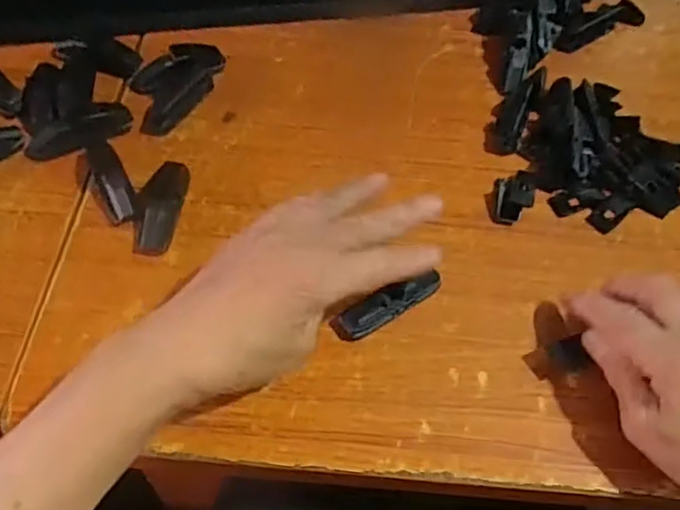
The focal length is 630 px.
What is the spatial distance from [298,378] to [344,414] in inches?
1.37

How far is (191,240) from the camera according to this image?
427mm

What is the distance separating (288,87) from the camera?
0.522m

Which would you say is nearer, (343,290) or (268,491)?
(343,290)

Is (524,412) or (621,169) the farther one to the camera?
(621,169)

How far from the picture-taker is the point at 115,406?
0.936ft

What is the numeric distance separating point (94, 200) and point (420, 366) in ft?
0.824

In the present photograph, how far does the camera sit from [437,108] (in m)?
0.518

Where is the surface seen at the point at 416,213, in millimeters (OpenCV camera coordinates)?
(45, -24, 369)

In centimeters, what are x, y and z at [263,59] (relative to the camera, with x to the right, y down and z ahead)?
(-6.5, -16.7, 53.9)

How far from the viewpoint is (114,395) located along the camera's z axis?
0.941 ft

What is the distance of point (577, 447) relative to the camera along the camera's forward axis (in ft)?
1.184

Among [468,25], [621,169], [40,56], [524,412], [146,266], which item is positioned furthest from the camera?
[468,25]

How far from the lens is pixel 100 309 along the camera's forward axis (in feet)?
1.290

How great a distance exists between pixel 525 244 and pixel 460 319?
8.2 centimetres

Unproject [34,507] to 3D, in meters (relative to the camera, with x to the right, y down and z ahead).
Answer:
(-0.131, 0.108, 0.270)

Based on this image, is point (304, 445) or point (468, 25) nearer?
point (304, 445)

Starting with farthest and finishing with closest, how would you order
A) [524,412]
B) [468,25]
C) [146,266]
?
[468,25]
[146,266]
[524,412]

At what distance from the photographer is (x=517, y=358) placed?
39.3cm

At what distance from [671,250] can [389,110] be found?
23.5cm

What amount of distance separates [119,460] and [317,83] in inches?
13.59

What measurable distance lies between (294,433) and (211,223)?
160mm

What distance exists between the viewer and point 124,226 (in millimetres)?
430
